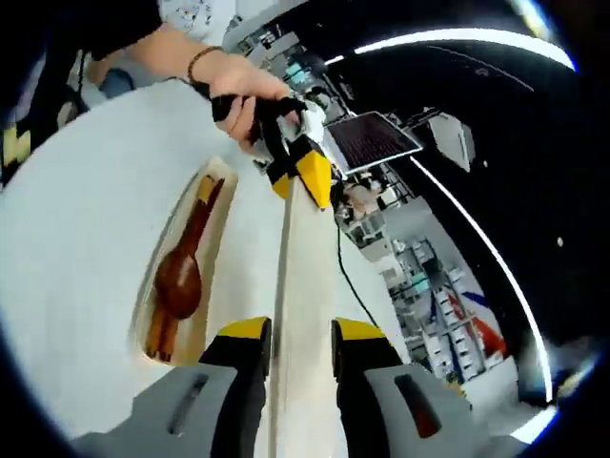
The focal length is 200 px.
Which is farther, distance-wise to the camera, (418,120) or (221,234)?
(418,120)

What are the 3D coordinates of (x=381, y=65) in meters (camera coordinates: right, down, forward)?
(1.651, -3.406, 2.926)

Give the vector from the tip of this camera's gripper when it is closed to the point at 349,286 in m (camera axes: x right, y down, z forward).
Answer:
(0.110, 0.095, 0.372)

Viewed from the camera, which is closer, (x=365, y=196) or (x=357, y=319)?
(x=357, y=319)

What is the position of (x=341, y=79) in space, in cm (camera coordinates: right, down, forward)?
(104.2, -396.2, 422.0)

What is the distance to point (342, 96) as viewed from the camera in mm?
4501

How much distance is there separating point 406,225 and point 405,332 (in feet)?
9.797

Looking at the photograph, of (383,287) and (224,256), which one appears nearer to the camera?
(224,256)

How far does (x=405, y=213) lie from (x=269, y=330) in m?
6.069

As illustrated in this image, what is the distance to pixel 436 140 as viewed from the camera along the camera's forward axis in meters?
2.715

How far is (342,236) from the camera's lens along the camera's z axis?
699mm

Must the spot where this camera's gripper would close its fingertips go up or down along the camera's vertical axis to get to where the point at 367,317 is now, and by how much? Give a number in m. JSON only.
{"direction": "down", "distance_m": 0.189}

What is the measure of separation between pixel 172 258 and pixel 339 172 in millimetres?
452

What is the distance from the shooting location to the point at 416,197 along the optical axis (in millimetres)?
5339

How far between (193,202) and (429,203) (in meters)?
6.050

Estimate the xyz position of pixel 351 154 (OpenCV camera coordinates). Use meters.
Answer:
(0.143, -0.220, 0.554)

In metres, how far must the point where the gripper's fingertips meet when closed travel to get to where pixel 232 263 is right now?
0.125

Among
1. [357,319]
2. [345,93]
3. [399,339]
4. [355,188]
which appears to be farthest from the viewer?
[345,93]

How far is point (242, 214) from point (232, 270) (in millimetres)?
95

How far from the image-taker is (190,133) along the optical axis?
243 millimetres

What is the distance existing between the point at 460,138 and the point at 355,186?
1756 mm

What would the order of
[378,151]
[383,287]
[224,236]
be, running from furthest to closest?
1. [383,287]
2. [378,151]
3. [224,236]

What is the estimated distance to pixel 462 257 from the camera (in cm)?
394.2

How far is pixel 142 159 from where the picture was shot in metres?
0.155

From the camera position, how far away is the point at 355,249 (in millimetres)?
772

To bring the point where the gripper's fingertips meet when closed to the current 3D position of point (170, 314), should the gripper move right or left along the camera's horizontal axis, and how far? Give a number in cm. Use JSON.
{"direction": "left", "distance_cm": 10.5}

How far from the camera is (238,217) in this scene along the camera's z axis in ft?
0.870
